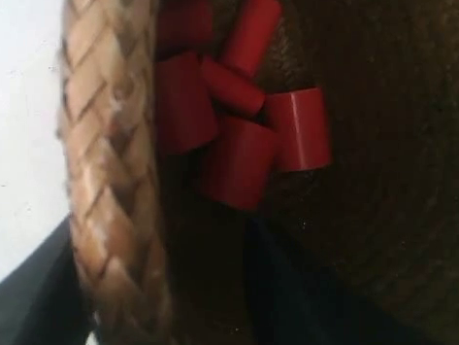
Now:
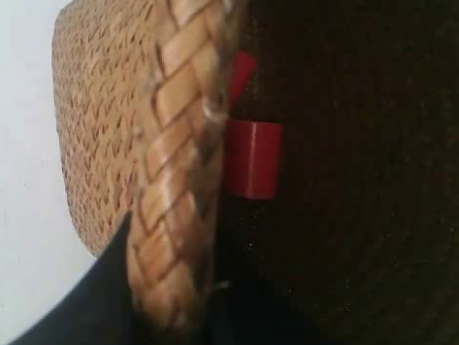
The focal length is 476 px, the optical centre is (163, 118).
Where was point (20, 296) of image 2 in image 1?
[51, 200]
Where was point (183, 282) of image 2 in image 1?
moved
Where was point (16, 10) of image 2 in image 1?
out of view
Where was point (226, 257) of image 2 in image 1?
on the gripper
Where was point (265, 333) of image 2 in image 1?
on the gripper
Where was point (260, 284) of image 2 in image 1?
on the gripper
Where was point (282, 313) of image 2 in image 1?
on the gripper
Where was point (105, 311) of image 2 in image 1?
on the gripper
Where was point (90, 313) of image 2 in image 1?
on the gripper
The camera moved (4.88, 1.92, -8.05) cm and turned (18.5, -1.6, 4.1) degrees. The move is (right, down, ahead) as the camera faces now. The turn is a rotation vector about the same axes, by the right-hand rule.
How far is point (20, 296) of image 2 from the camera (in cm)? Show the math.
Match in image 1: (51, 200)
Lens distortion: small
With the camera's turn undone = (51, 200) rotated by (-18.5, 1.6, -4.1) degrees = (65, 381)
Shift in y = 381 - 296 = 85 px
Pixels from centre = 381 - 118 = 263 px
Depth = (focal length * move down - pixels from centre * move ahead) / shift = (476 * 1.92 - 263 * (-8.05)) / 85 = (913.92 - (-2117.15)) / 85 = 3031.07 / 85 = 35.7 cm
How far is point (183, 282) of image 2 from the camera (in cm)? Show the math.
Match in image 1: it moved, so can't triangulate
Depth ~ 6.8 cm
